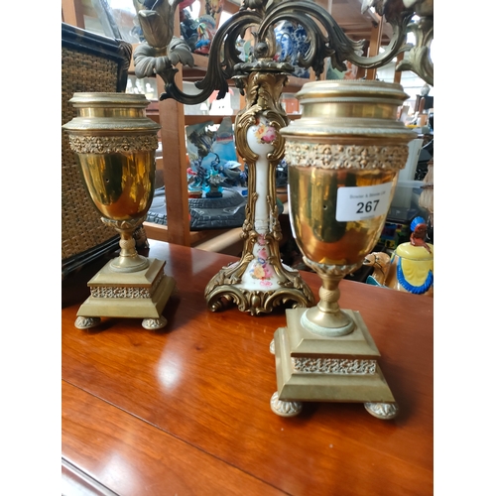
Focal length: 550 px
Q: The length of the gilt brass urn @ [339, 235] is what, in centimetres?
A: 25.8 centimetres.
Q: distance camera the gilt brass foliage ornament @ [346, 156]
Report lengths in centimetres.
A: 41.6 centimetres.
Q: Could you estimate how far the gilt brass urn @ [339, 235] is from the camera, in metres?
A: 0.445 metres.
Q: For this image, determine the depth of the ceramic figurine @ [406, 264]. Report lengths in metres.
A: 0.826 metres.
